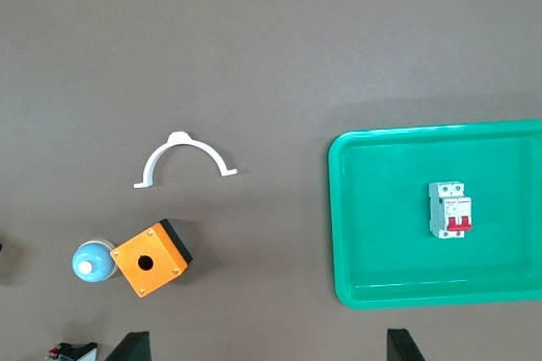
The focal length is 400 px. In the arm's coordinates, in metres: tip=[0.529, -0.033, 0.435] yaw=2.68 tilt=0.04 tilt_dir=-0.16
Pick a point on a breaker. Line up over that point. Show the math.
Breaker: pixel (451, 221)
Going straight down, the gripper lands at: (295, 193)
Gap right in the image: about 0.208 m
Gap up in the image: about -0.030 m
Image right, in the arm's axes = (cos(yaw), sin(yaw)) = (cos(2.68), sin(2.68)) = (-0.895, 0.445)
Image up, in the arm's axes = (-sin(yaw), cos(yaw)) = (-0.445, -0.895)
Move = gap right * image right + gap up * image up = 0.208 * (-0.895, 0.445) + (-0.030) * (-0.445, -0.895) = (-0.173, 0.119) m
Target = tip + move = (0.529, -0.033) + (-0.173, 0.119) = (0.356, 0.086) m
Length of the move = sqrt((-0.173)^2 + 0.119^2) = 0.210 m
Lined up to begin with (within 0.02 m)? 0.210 >= 0.02, so no
